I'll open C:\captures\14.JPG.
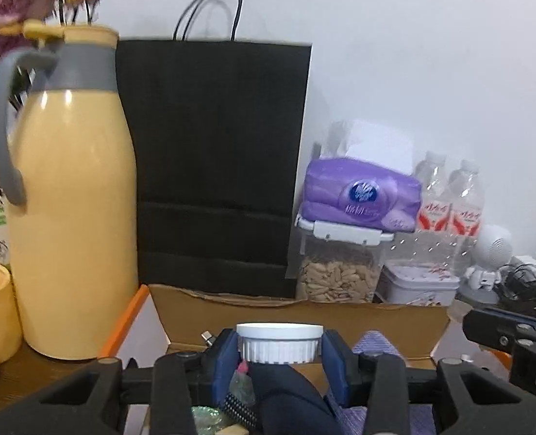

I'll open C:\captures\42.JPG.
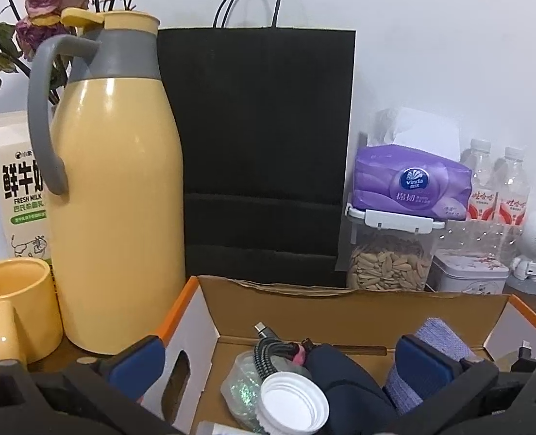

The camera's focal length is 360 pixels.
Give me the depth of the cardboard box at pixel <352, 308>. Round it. 0.32 metres
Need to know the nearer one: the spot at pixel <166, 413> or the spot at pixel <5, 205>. The spot at pixel <166, 413>
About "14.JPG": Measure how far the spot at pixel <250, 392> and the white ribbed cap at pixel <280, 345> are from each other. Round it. 0.13 metres
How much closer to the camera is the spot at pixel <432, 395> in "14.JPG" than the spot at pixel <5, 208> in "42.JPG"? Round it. 0.26 metres
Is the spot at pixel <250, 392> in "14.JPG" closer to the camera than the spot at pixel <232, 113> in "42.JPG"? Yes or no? Yes
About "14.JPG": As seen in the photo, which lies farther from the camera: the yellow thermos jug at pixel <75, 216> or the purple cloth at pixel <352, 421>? The yellow thermos jug
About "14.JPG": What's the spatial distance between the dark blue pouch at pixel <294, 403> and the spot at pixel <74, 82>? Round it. 0.30 metres
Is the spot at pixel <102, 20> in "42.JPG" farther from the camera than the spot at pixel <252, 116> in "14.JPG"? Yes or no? No
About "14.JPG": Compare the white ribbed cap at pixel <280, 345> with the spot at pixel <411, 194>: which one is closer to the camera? The white ribbed cap at pixel <280, 345>
